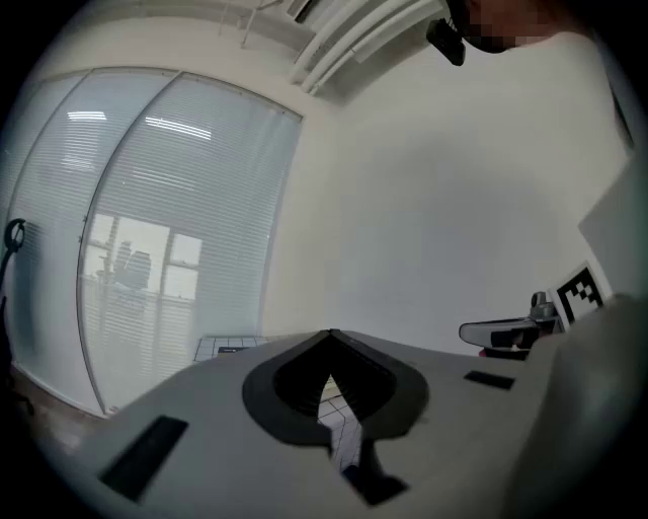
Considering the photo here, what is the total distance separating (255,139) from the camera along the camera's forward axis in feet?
2.50

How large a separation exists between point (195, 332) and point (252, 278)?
417mm

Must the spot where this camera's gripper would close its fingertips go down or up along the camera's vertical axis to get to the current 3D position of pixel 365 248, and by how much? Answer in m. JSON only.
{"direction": "up", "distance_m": 0.094}

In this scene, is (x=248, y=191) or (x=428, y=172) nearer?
(x=428, y=172)

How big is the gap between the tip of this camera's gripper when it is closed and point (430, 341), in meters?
0.44

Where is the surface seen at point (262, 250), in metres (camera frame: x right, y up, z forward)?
(-0.346, 0.040, 0.808)

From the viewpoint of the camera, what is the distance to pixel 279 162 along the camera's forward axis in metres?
0.86

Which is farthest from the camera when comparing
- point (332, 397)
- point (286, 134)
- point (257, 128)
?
point (286, 134)

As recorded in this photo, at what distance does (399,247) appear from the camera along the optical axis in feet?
1.70

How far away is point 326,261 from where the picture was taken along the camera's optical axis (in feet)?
2.82

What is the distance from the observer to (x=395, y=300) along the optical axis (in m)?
0.49

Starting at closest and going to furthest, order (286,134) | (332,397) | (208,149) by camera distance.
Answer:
(332,397) → (208,149) → (286,134)

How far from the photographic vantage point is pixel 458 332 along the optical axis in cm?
31.2

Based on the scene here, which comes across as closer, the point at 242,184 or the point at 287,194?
the point at 242,184

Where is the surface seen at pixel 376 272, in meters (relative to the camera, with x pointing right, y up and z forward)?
(0.200, -0.055, 0.582)

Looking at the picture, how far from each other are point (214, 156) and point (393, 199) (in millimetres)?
940

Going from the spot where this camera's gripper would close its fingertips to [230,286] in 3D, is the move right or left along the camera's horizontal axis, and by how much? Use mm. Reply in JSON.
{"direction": "left", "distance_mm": 498}

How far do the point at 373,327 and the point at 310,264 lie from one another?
547 mm

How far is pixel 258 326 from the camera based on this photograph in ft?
2.47

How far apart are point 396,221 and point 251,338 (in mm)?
897

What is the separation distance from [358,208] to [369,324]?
53.5cm

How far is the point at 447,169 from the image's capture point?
398 millimetres

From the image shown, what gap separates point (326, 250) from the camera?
0.88 meters

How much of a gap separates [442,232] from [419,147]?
15.19 inches

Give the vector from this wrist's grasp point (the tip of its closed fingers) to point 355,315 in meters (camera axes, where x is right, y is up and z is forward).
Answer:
(0.121, -0.191, 0.507)

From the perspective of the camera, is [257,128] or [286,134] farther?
[286,134]

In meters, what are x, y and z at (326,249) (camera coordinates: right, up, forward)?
(0.007, 0.048, 0.878)
